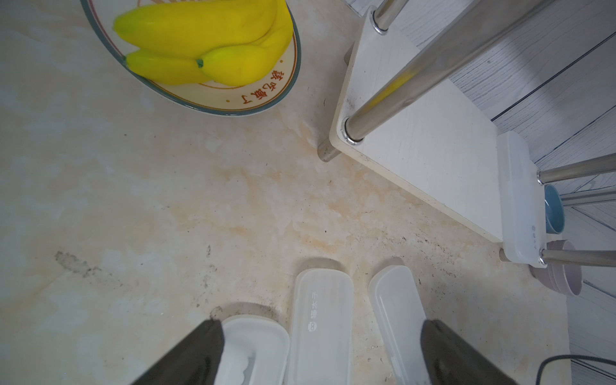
Measured from the camera, the closer of the table cases at (320,320) and the point at (418,322) is the table cases at (320,320).
The point at (69,334) sits 161mm from the camera.
Relative to the camera, the point at (376,134) sits at a depth of 249mm.
The point at (69,334) and the table cases at (320,320) sit about 205mm from each other.
The camera sees the point at (549,80) at a depth of 409mm.
The distance from the camera to the point at (200,214) is 211mm.
